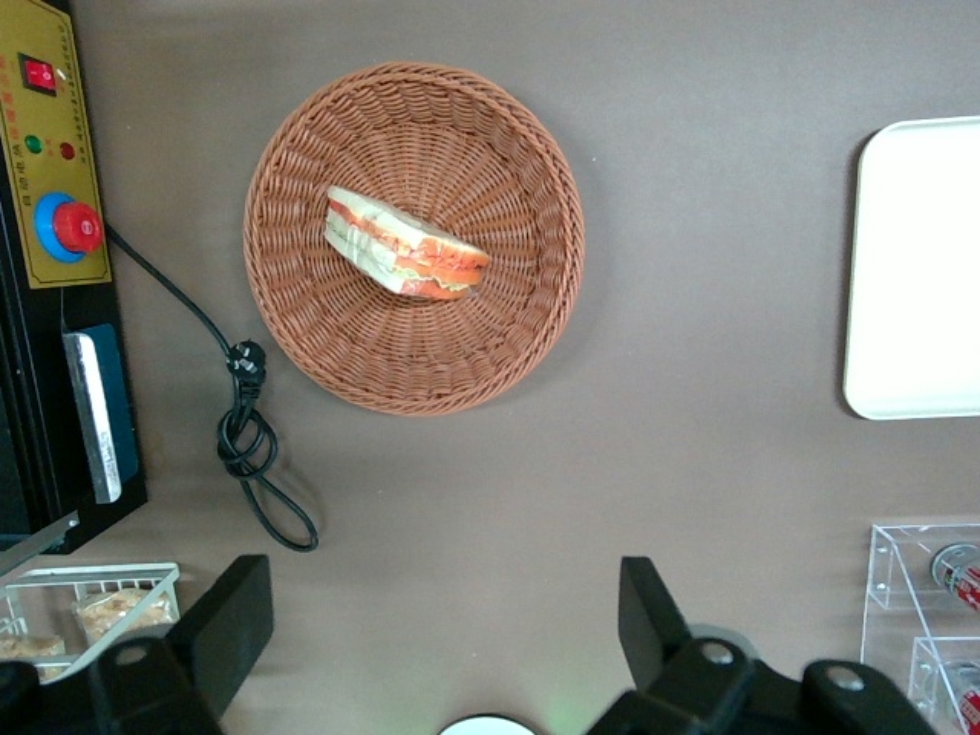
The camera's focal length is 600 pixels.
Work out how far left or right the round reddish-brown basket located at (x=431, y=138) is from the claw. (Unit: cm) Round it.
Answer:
Left: 4 cm
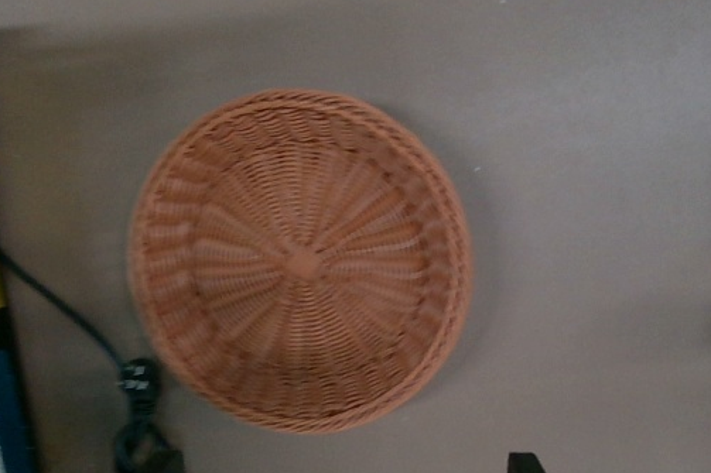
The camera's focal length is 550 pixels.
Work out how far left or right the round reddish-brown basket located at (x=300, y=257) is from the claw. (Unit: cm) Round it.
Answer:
Left: 7 cm
